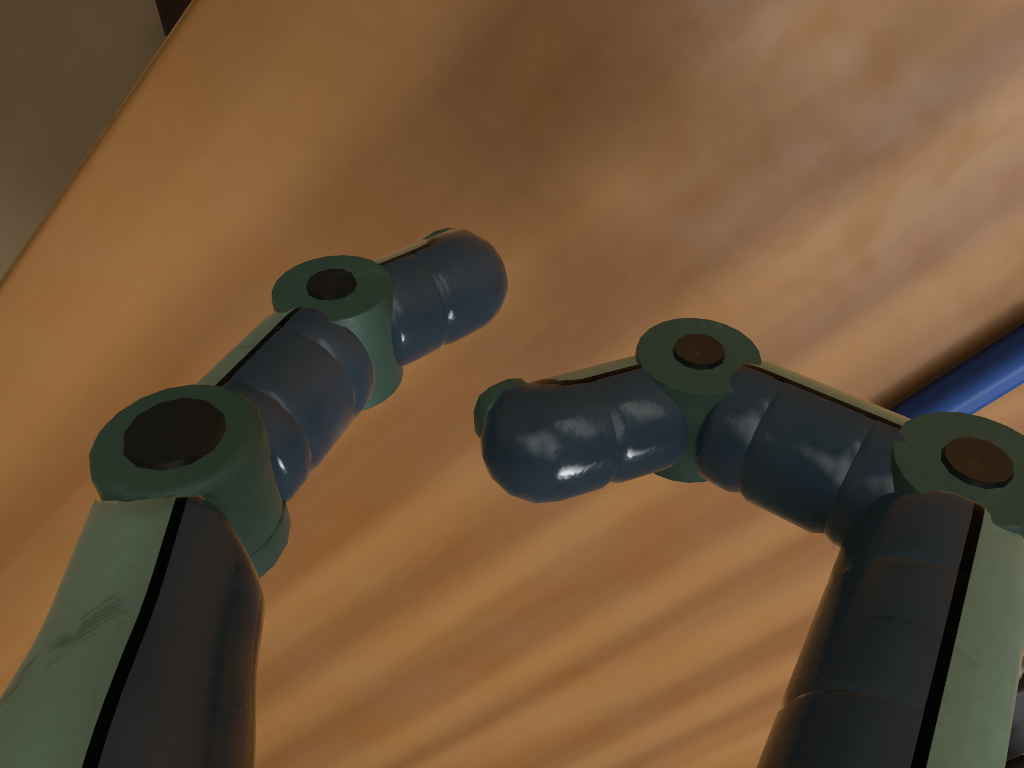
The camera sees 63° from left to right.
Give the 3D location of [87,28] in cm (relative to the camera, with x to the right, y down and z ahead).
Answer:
(-48.6, -40.7, 94.8)

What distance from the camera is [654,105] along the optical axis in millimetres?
186

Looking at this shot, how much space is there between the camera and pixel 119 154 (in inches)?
7.19

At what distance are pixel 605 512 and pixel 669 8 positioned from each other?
0.533ft

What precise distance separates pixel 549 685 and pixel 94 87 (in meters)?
0.954

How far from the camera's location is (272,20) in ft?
0.547

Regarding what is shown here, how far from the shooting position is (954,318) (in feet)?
0.771

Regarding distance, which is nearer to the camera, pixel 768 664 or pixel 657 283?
pixel 657 283

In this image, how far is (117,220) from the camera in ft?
0.634

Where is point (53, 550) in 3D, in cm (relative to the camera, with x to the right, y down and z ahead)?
(-14.9, 5.4, 26.9)

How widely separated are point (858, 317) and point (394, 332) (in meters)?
0.187

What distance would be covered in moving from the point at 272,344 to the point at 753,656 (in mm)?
329

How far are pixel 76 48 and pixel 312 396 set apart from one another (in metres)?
1.090

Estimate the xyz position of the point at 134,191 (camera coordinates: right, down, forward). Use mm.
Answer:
(-86, -44, 189)

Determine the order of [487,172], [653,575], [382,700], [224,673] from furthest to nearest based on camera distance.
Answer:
[382,700] > [653,575] > [487,172] > [224,673]

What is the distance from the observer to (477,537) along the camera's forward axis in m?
0.283

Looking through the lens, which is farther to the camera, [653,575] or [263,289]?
[653,575]

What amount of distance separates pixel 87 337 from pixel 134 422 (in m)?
0.173

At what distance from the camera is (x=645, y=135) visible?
19.0 centimetres

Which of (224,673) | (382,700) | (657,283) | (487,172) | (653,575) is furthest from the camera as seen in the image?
(382,700)

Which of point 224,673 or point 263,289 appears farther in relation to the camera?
point 263,289

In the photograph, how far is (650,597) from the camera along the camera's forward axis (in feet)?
1.036

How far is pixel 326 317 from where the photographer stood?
75mm
